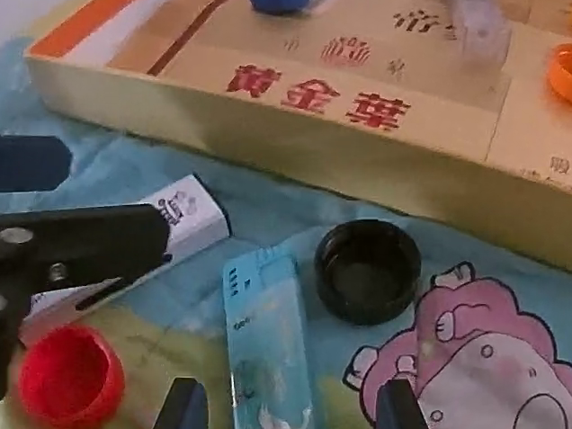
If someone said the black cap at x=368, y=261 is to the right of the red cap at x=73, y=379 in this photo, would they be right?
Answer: Yes.
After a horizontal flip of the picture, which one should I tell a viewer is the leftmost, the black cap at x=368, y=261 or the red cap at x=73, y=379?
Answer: The black cap.
